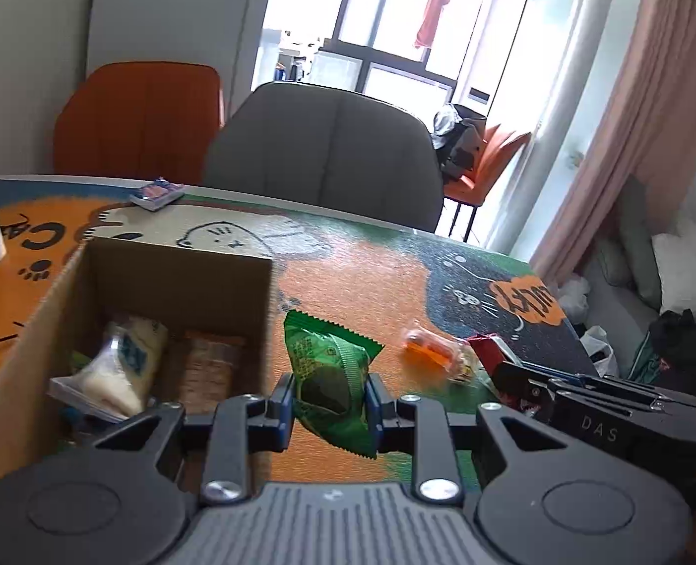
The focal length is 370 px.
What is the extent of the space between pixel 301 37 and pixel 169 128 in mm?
2373

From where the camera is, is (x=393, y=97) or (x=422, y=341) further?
(x=393, y=97)

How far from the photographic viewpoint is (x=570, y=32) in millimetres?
1347

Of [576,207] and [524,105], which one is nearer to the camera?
[576,207]

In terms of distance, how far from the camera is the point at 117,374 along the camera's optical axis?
0.185m

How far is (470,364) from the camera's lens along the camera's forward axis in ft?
1.184

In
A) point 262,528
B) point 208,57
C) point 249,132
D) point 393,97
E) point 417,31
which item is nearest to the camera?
point 262,528

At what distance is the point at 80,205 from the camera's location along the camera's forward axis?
433mm

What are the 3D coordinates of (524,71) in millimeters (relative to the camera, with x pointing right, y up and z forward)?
(1114, 1324, 1848)

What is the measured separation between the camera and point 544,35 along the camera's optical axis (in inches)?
64.02

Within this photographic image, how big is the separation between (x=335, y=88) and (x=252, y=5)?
0.356m

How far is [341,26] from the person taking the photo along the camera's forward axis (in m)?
2.562

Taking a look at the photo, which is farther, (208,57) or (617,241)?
(617,241)

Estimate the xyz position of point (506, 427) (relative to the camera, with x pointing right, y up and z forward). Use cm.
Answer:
(4.2, -3.8, 8.6)

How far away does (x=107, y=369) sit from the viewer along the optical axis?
18.1 centimetres

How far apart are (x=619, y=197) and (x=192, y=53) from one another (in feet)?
6.994

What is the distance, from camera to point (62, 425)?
191 mm

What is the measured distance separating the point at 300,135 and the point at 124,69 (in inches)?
21.36

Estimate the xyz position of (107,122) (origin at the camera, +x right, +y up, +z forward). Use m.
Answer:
(-0.598, 0.412, 0.726)

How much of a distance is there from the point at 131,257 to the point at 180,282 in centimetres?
4.4

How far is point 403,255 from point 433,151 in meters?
0.310

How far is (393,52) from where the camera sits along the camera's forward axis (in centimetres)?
273.3

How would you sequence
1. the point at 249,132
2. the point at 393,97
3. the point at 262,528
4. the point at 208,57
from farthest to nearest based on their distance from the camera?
the point at 393,97
the point at 208,57
the point at 249,132
the point at 262,528
